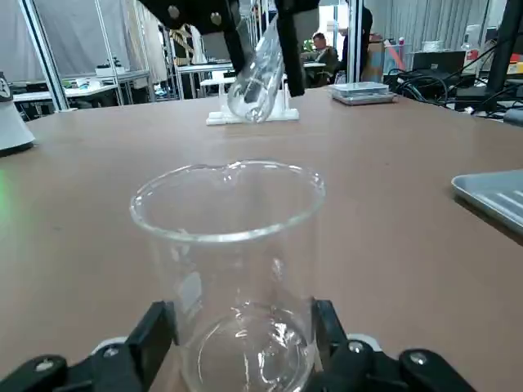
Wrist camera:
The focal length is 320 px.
What distance lies between the test tube located at (257, 77) and the tips of the gripper? (in cm) 20.6
